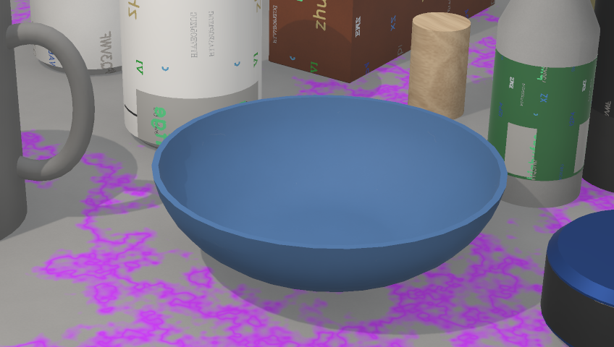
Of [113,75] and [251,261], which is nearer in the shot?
[251,261]

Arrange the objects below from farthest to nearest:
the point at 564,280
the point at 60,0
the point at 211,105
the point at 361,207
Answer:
the point at 60,0
the point at 211,105
the point at 361,207
the point at 564,280

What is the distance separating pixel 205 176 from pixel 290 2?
204mm

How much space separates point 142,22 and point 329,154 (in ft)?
0.383

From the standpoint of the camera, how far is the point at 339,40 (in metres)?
0.785

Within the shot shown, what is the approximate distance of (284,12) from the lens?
0.802 metres

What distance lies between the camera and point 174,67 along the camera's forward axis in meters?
0.672

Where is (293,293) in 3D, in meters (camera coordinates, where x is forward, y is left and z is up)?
(0.573, 0.006, -0.052)

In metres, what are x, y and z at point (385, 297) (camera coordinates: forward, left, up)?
(0.571, -0.034, -0.054)

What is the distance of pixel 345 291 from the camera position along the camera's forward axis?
0.553 meters

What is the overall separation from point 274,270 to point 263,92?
26.0 cm

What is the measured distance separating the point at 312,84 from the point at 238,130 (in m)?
0.153

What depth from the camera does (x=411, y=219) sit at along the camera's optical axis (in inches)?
24.58

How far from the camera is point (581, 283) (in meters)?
0.520

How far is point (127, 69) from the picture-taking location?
69.1cm

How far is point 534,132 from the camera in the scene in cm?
63.3

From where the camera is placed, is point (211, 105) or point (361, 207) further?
point (211, 105)
